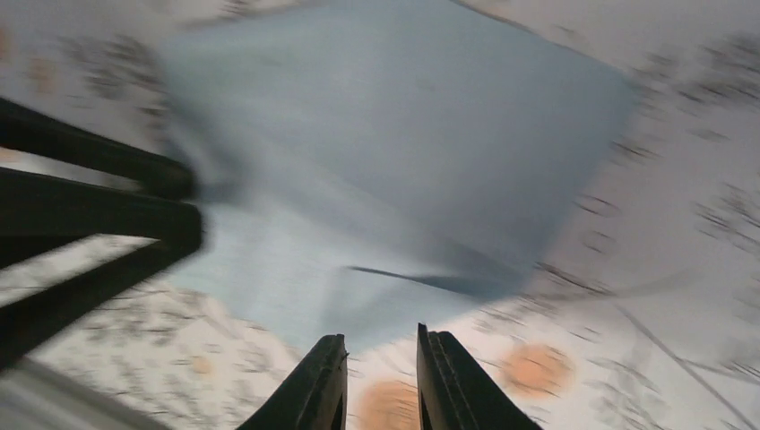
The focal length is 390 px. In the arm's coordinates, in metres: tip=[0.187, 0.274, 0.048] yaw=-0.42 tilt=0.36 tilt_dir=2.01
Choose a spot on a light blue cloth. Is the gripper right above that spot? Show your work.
Light blue cloth: pixel (394, 130)
Where the gripper would land: (423, 292)
Gap right in the picture ~ -0.009 m
Gap up in the picture ~ 0.055 m
Picture right, in the arm's axes = (cos(yaw), sin(yaw)) = (cos(-0.42), sin(-0.42)) = (0.913, -0.408)
Picture up, in the arm's axes = (-sin(yaw), cos(yaw)) = (0.408, 0.913)
Move = gap right * picture right + gap up * picture up = -0.009 * (0.913, -0.408) + 0.055 * (0.408, 0.913) = (0.014, 0.054) m
Goal = tip + move = (0.187, 0.274) + (0.014, 0.054) = (0.201, 0.328) m
Length of the move = sqrt(0.014**2 + 0.054**2) = 0.056 m
Lined up (within 0.02 m)? 0.056 >= 0.02, so no
